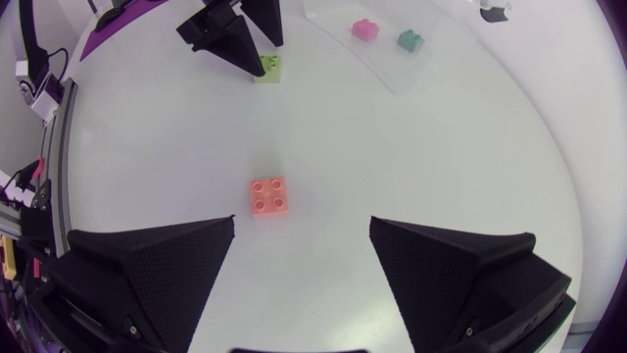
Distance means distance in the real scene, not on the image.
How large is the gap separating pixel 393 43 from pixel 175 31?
15.64 inches

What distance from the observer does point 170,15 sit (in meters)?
0.35

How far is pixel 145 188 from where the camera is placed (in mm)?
205

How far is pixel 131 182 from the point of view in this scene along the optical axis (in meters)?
0.21

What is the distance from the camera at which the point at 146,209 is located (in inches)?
7.71

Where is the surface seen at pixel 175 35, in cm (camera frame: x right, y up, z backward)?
(-24.0, 24.2, -31.3)

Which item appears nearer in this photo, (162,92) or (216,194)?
(216,194)

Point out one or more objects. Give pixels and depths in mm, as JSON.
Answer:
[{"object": "orange brick", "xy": [268, 196], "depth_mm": 188}]

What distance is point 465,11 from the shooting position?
0.34 metres

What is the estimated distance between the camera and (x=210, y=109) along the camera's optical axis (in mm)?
245

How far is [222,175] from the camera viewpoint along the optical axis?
0.703 ft

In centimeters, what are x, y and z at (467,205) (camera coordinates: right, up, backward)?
(19.1, -4.7, -20.7)

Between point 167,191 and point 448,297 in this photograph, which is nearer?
point 448,297

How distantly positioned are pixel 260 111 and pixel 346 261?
181 mm

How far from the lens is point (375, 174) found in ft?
0.72

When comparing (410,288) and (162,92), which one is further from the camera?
(162,92)

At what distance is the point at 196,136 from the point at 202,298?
19.9cm

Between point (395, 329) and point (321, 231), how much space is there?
127mm
